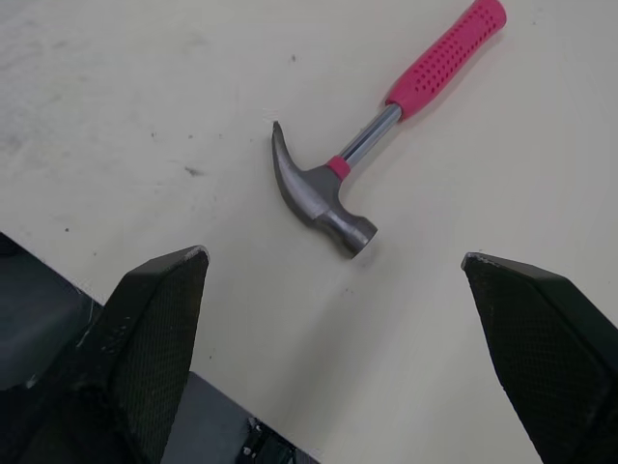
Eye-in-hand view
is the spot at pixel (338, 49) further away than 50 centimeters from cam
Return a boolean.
False
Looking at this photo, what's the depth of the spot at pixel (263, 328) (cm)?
17
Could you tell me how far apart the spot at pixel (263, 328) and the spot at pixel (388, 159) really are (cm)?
11
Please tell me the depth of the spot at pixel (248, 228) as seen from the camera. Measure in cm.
18
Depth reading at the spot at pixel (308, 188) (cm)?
17
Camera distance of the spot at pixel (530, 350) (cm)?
7
